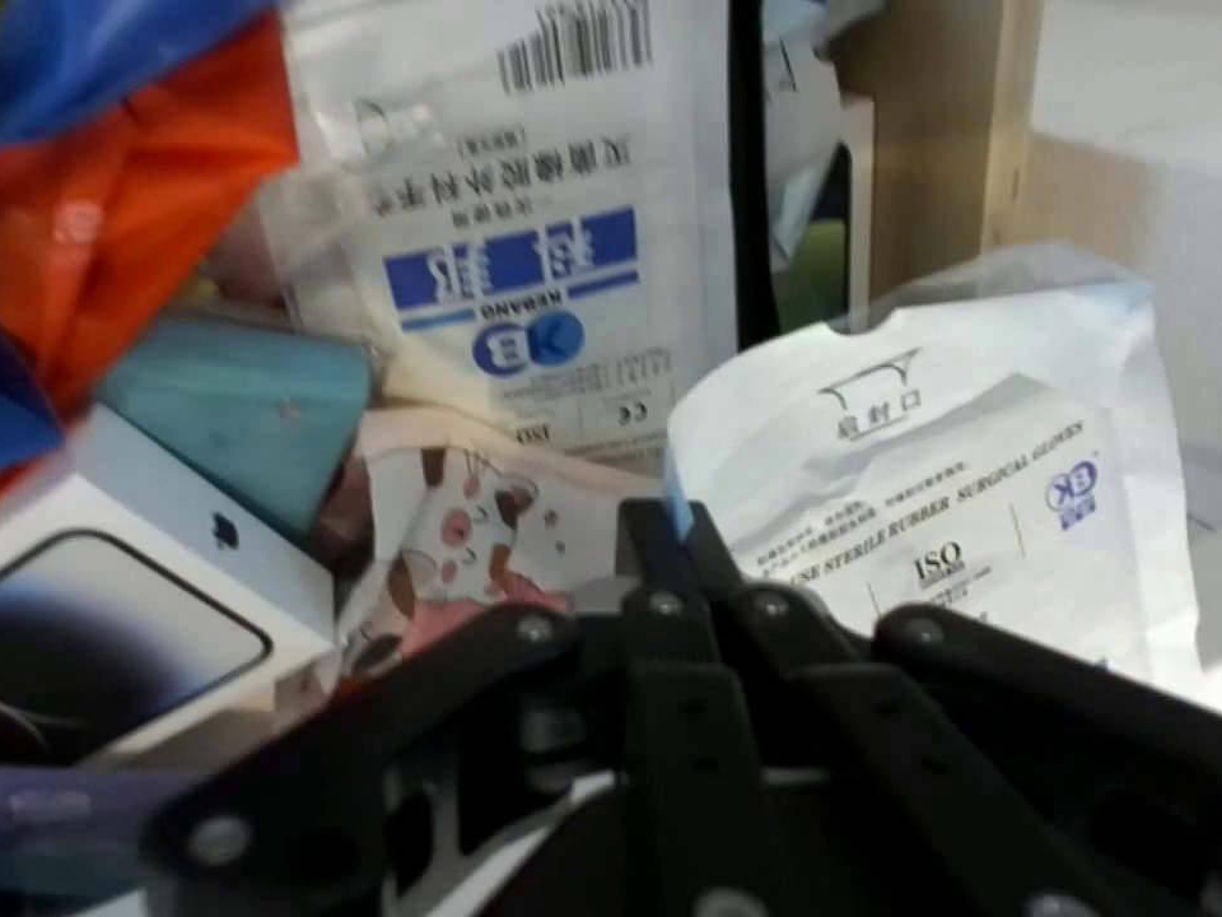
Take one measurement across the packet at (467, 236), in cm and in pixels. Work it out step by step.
Actual size ≈ 13.7 cm
Edges: (267, 236), (731, 236)
Size in pixels = 731 - 267 = 464 px
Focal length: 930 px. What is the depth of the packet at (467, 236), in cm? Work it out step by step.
Distance = focal length * actual size / size in pixels = 930 * 13.7 / 464 = 27.5 cm
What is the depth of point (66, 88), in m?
0.184
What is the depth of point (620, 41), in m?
0.244
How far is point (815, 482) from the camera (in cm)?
16.8
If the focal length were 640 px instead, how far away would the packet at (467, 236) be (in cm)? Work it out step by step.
Distance = focal length * actual size / size in pixels = 640 * 13.7 / 464 = 18.9 cm
